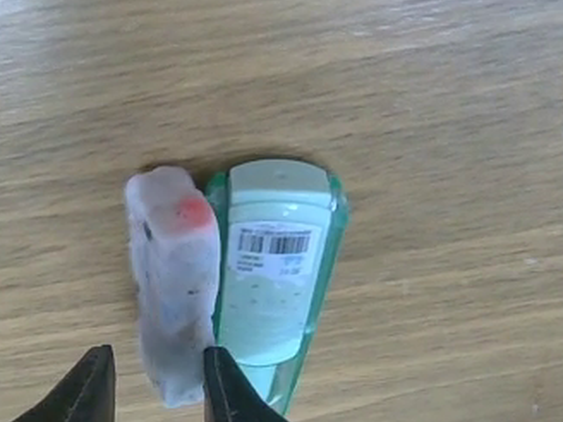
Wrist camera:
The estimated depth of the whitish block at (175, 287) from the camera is 123 mm.
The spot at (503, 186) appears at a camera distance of 145 mm.
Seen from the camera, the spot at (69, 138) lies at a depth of 124 mm.
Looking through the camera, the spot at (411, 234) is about 150 mm away.
